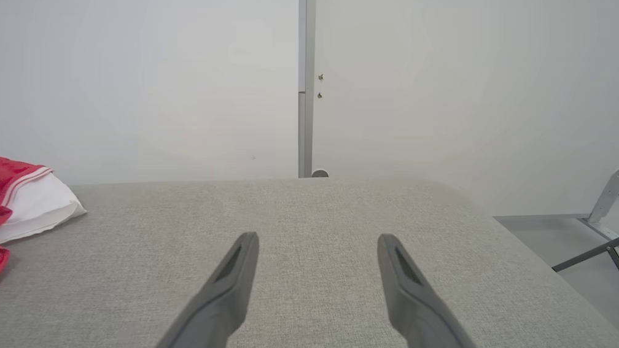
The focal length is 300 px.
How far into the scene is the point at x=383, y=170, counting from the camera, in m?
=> 0.810 m
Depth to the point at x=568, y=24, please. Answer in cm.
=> 66.7 cm
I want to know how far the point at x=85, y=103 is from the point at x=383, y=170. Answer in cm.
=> 68.1 cm
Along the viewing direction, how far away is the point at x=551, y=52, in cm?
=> 69.6 cm
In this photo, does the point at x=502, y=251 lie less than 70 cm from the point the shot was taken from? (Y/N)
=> Y
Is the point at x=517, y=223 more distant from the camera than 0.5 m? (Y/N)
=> Y
